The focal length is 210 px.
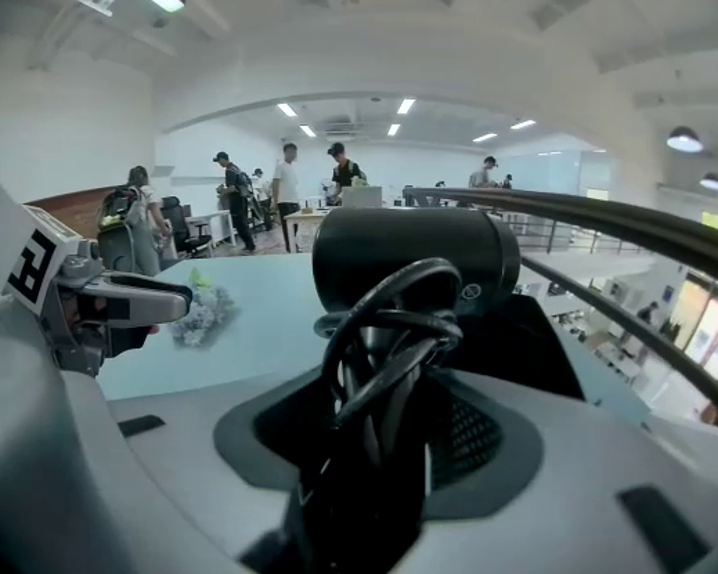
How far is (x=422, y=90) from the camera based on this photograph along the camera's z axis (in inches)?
67.43

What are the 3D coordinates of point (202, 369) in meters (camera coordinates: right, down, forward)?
(-0.234, 0.128, 0.271)

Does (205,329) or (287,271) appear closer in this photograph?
(205,329)

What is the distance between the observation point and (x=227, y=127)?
3.503 meters

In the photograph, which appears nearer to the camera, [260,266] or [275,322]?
[275,322]

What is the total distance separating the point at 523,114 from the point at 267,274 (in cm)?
348.0

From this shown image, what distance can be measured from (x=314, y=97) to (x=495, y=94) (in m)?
2.245

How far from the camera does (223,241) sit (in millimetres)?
4201

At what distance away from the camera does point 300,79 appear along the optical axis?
1.704 metres

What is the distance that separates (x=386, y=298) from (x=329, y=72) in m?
2.896

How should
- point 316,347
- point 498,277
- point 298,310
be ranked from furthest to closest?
point 298,310
point 316,347
point 498,277

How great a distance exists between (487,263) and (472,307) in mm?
26

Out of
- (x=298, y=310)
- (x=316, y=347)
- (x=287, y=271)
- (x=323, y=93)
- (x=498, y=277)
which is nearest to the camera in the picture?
(x=498, y=277)

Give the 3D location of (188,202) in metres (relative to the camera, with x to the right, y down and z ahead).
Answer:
(-3.135, -1.444, 3.089)

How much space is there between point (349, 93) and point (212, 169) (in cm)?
332.7

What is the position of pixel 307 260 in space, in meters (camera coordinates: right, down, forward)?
(-0.172, -0.086, 0.692)

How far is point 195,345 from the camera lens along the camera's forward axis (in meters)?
0.321

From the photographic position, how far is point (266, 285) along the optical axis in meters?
0.529

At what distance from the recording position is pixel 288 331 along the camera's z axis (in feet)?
1.183

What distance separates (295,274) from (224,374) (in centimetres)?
35.9

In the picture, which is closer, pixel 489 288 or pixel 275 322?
pixel 489 288

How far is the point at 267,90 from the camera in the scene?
176.2 centimetres

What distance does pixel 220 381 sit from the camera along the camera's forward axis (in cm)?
25.8
